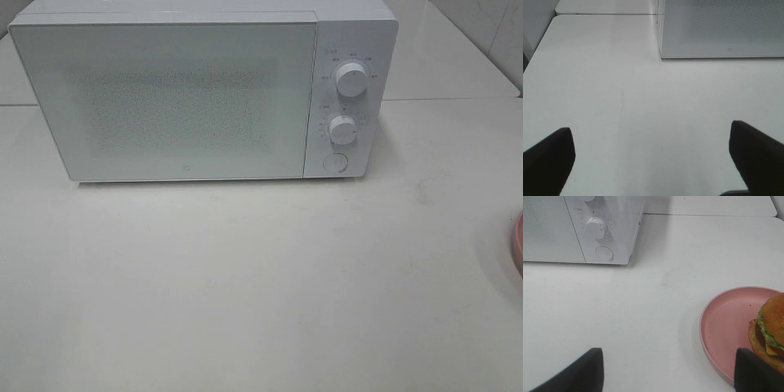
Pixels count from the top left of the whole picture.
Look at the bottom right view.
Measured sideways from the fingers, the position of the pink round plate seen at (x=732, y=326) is 11.5 cm right.
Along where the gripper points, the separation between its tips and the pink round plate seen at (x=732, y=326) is 27.4 cm.
